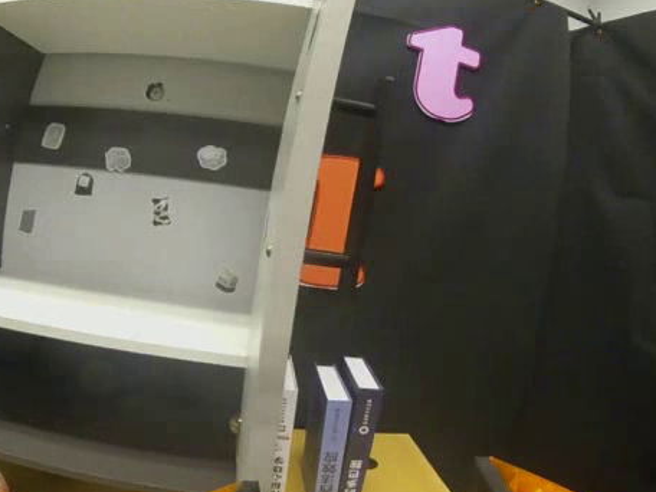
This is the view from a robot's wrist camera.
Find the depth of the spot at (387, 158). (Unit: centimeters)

Depth: 95.9 centimeters.

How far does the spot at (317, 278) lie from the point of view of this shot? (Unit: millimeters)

919 millimeters from the camera.

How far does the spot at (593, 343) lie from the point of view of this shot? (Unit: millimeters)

I'd say 855 millimeters.

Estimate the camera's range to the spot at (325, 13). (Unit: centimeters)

22.3 centimeters, roughly.

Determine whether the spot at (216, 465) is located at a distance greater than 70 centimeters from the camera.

No.

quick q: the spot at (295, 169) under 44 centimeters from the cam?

Yes.

